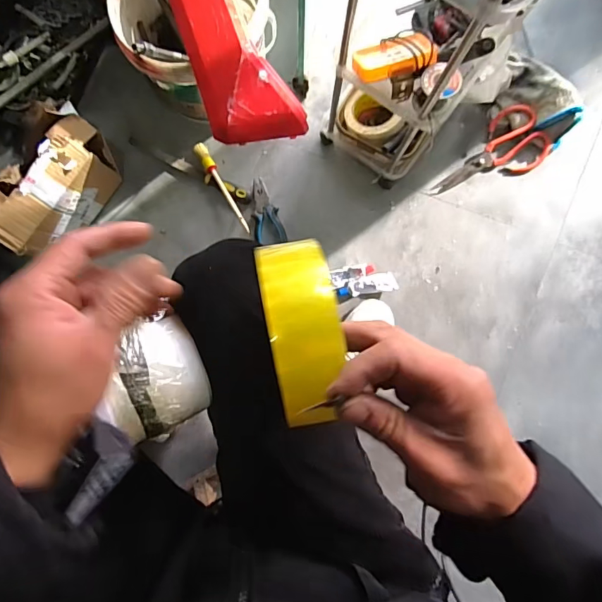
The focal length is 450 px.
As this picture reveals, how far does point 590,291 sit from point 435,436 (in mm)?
790

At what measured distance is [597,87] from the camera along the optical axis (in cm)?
92.1

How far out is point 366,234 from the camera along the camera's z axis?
906 millimetres

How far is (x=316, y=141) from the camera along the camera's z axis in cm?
91.3

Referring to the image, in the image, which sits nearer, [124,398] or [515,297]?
[124,398]

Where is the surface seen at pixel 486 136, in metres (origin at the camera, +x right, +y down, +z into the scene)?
(0.361, -0.328, 0.909)

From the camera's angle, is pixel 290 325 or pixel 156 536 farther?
pixel 156 536

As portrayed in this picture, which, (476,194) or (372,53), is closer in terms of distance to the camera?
(372,53)

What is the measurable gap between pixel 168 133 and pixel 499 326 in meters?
0.769

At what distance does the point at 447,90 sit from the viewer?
2.024 ft

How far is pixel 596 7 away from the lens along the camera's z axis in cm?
89.3

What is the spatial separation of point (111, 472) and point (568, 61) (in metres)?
1.095

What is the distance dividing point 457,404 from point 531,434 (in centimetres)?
73.2

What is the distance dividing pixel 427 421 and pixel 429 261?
0.676 metres

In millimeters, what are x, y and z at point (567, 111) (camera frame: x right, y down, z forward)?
(487, -355, 867)

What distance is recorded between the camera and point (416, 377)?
267 mm

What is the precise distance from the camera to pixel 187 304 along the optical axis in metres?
0.422

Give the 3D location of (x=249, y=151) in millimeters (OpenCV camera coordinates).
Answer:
(-113, -322, 924)

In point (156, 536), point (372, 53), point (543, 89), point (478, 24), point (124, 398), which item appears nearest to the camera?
point (124, 398)

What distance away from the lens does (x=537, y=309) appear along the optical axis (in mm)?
915

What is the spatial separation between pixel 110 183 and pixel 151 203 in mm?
93

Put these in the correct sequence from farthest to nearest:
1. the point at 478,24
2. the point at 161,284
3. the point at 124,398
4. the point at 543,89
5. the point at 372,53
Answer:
the point at 543,89 > the point at 372,53 > the point at 478,24 > the point at 124,398 > the point at 161,284

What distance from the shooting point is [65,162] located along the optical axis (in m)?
0.732
